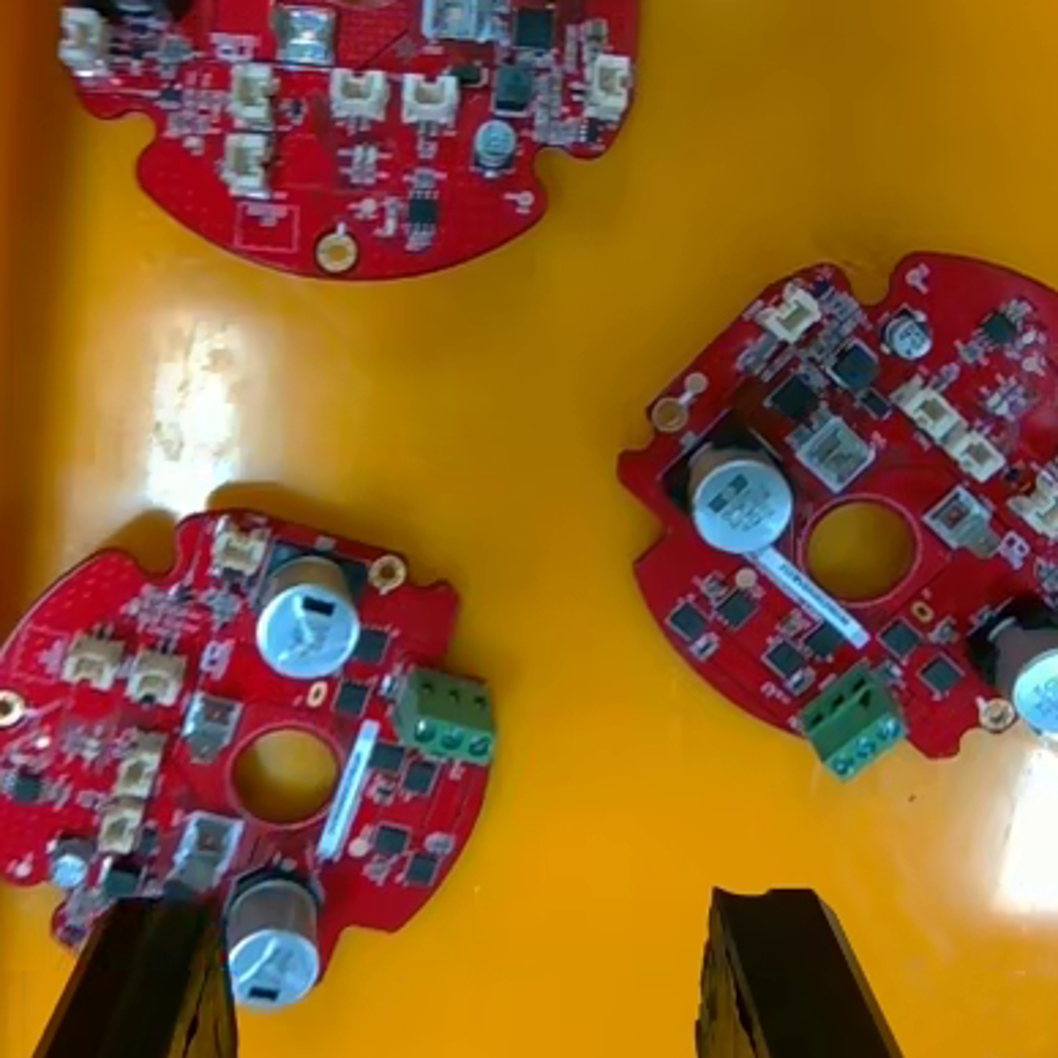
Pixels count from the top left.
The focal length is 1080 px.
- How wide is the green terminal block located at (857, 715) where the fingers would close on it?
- 1.7 centimetres
